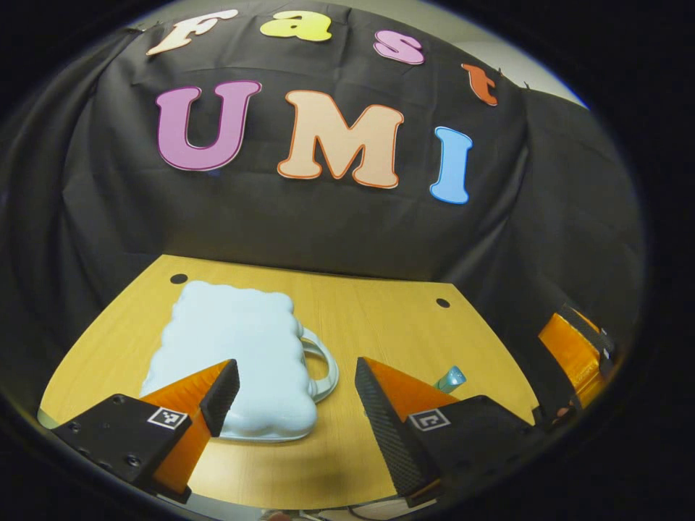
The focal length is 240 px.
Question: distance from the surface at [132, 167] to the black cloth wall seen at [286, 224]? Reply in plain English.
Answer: About 53.8 cm.

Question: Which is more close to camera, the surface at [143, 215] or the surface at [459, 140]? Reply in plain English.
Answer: The surface at [143, 215] is closer.

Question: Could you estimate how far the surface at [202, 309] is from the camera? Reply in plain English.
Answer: Roughly 28.6 cm from the viewpoint.

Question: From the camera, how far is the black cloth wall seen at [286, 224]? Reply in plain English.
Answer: The black cloth wall seen at [286, 224] sits about 62.6 cm away.

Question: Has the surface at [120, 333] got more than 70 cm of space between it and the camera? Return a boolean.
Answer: false

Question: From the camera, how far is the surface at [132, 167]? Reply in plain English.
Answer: Depth: 40.4 cm.

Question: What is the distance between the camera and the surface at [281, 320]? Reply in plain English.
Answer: It's about 32.5 cm away.

